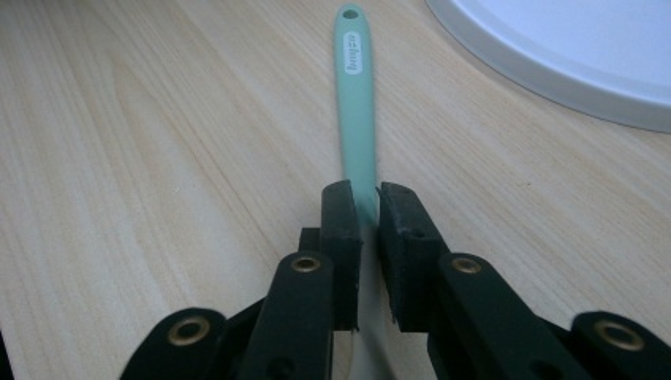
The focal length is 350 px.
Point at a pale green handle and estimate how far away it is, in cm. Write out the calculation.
Pixel: (353, 35)
Edges: (339, 116), (374, 114)
Size in the image = sqrt((374 - 339)^2 + (116 - 114)^2) = 35 px
True size: about 1.3 cm
Depth = focal length * true size / size in the image = 350 * 1.3 / 35 = 13.0 cm
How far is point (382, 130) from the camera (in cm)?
13.1
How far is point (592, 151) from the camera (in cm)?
12.6
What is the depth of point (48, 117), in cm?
13.8
